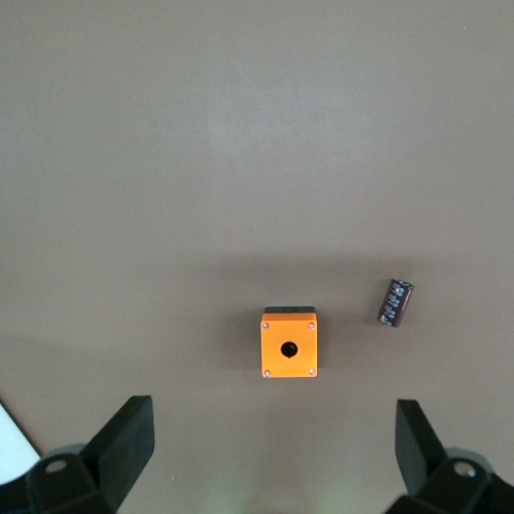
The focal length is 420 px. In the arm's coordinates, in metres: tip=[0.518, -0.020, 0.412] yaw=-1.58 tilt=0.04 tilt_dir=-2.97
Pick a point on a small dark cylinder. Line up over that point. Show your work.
Small dark cylinder: pixel (395, 303)
Spot straight below the gripper: (292, 255)
Offset right in the image ≈ 0.140 m
Offset up in the image ≈ -0.065 m
Image right, in the arm's axes = (cos(yaw), sin(yaw)) = (cos(-1.58), sin(-1.58)) = (-0.009, -1.000)
Image up, in the arm's axes = (-sin(yaw), cos(yaw)) = (1.000, -0.009)
Move = offset right × image right + offset up × image up = 0.140 × (-0.009, -1.000) + (-0.065) × (1.000, -0.009) = (-0.066, -0.139) m
Goal = tip + move = (0.518, -0.020) + (-0.066, -0.139) = (0.452, -0.159) m
Length of the move = √((-0.066)² + (-0.139)²) = 0.154 m
Lined up to begin with (within 0.02 m)? 0.154 ≥ 0.02, so no
